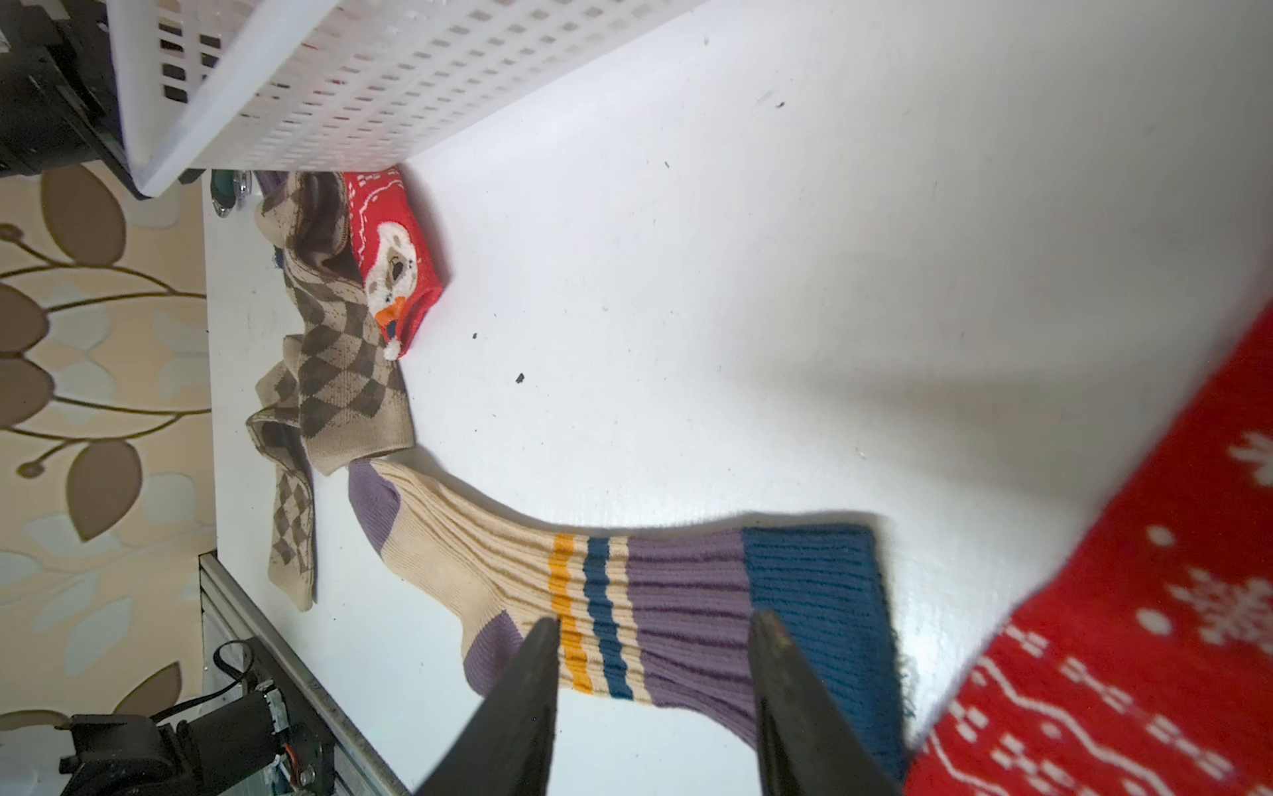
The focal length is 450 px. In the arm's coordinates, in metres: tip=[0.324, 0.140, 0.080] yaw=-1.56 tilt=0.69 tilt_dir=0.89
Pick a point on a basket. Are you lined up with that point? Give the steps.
Basket: at (333, 106)
Spot straight below the gripper: (746, 547)
Gap right in the image ≈ -0.149 m
Gap up in the image ≈ 0.152 m
Image right, in the arm's axes = (cos(yaw), sin(yaw)) = (cos(-1.56), sin(-1.56)) = (0.011, -1.000)
Image up, in the arm's axes = (-sin(yaw), cos(yaw)) = (1.000, 0.011)
Move = gap right × image right + gap up × image up = -0.149 × (0.011, -1.000) + 0.152 × (1.000, 0.011) = (0.150, 0.151) m
Goal = tip + move = (0.324, 0.140) + (0.150, 0.151) = (0.474, 0.291) m
Distance to move = √(0.150² + 0.151²) = 0.213 m
Lined up (within 0.02 m)? 0.213 ≥ 0.02, so no
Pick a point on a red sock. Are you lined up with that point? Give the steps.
Red sock: at (1116, 698)
Spot straight below the gripper: (746, 547)
Gap right in the image ≈ 0.089 m
Gap up in the image ≈ -0.014 m
Image right, in the arm's axes = (cos(yaw), sin(yaw)) = (cos(-1.56), sin(-1.56)) = (0.011, -1.000)
Image up, in the arm's axes = (-sin(yaw), cos(yaw)) = (1.000, 0.011)
Move = gap right × image right + gap up × image up = 0.089 × (0.011, -1.000) + (-0.014) × (1.000, 0.011) = (-0.013, -0.089) m
Goal = tip + move = (0.324, 0.140) + (-0.013, -0.089) = (0.311, 0.051) m
Distance to move = √((-0.013)² + (-0.089)²) = 0.090 m
Lined up (within 0.02 m)? 0.090 ≥ 0.02, so no
